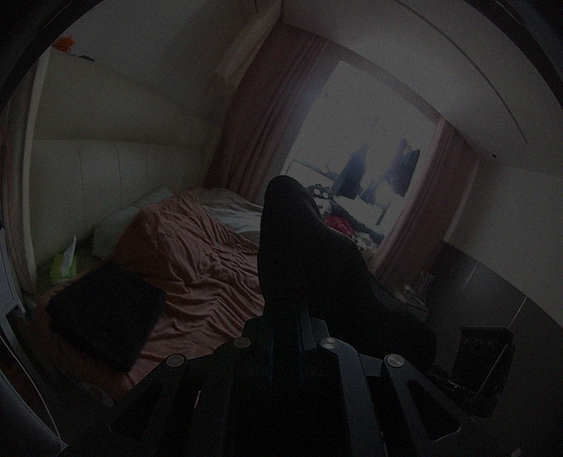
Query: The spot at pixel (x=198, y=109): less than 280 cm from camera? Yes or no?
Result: Yes
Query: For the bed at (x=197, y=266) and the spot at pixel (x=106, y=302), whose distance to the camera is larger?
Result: The bed at (x=197, y=266) is further.
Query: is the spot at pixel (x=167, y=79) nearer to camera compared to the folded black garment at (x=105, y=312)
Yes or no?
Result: No
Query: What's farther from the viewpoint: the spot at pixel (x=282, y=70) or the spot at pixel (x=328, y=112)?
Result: I think the spot at pixel (x=328, y=112).
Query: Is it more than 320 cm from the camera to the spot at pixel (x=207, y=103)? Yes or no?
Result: No
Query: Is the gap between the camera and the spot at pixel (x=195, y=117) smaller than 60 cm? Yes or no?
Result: No
